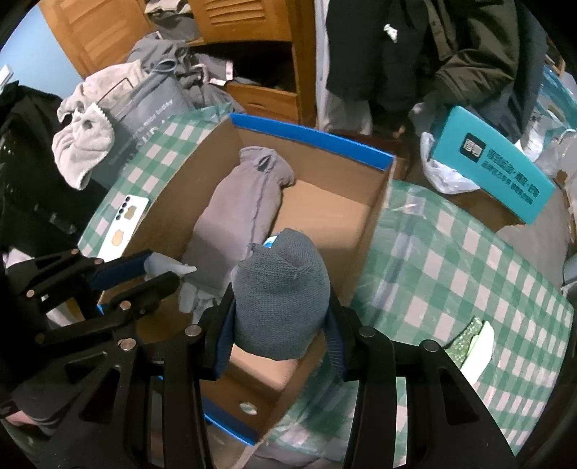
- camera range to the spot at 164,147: 42.5 cm.
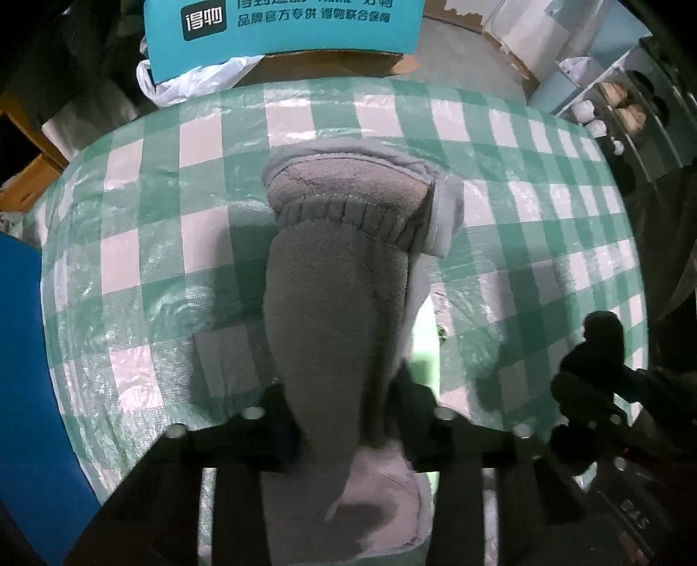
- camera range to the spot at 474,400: 15.2 cm.
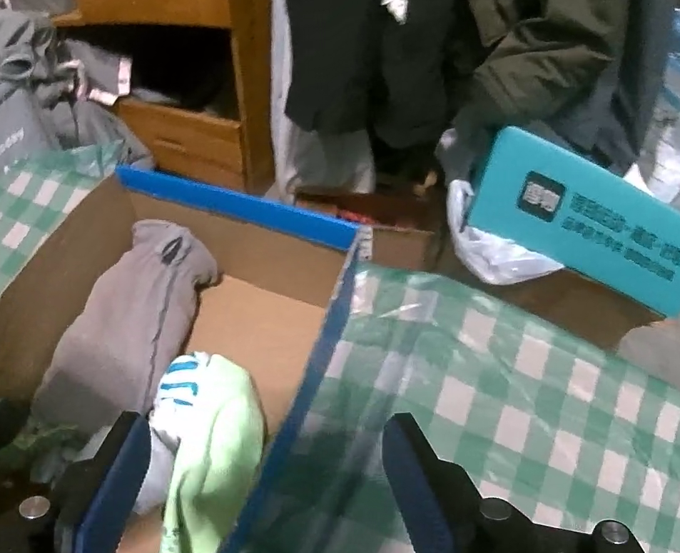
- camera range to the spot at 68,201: 45.5 cm.
